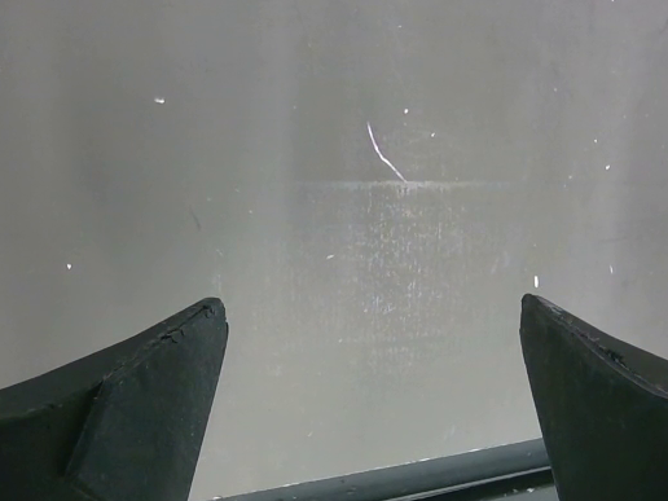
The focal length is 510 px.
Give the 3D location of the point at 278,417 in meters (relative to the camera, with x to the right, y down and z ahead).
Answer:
(-0.032, 0.099, 0.304)

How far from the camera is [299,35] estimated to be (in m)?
0.263

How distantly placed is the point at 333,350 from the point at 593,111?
0.736 ft

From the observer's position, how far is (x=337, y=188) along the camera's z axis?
0.284 m

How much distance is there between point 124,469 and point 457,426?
283 mm

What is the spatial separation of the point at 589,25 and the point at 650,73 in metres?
0.058

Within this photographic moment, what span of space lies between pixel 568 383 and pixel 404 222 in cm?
19.6

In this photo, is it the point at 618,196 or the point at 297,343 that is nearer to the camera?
the point at 297,343

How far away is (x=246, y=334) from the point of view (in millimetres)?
289

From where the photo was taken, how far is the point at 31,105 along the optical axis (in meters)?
0.242

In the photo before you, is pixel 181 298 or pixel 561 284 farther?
pixel 561 284

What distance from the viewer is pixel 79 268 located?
0.856ft

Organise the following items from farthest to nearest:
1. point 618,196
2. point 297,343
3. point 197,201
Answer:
point 618,196, point 297,343, point 197,201

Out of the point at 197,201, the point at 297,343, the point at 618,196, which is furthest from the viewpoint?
the point at 618,196

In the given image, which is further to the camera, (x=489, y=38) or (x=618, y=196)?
(x=618, y=196)

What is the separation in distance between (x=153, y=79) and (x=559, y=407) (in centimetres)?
23.0

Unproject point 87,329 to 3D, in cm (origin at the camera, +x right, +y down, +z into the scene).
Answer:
(-12.6, 4.1, 26.8)

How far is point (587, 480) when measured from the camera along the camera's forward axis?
0.327 ft

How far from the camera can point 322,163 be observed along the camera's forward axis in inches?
10.99

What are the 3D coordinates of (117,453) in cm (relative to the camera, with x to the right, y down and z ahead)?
(-3.8, 3.5, 9.0)

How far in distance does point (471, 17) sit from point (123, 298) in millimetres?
246

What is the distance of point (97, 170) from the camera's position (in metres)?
0.254

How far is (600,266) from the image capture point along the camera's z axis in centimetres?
33.8
